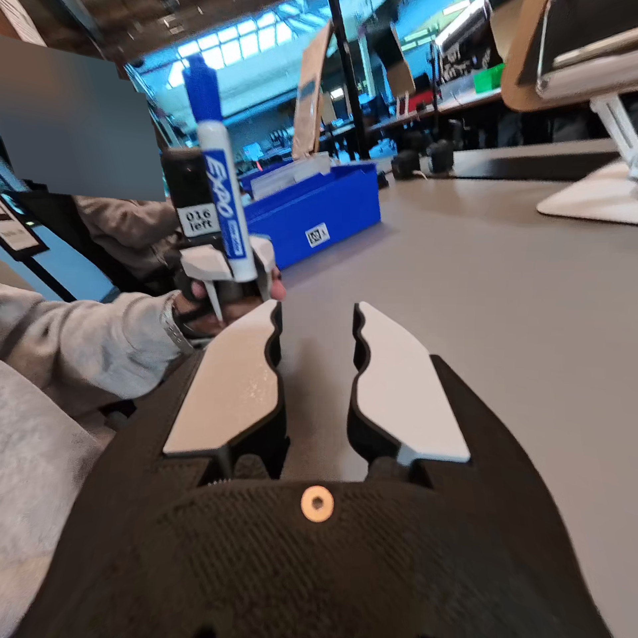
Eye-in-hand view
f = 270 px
What is the depth value of pixel (216, 277)? In centimeters, please. 17.9
I'd like the distance from the camera to pixel (300, 143). In centimeters, please. 126.0
Estimate the distance that separates pixel (154, 72) and pixel (290, 426). In centimeters, please. 729.6
Work out how far pixel (358, 109) is from the camera's viewpoint. In centimeters, please. 148.7
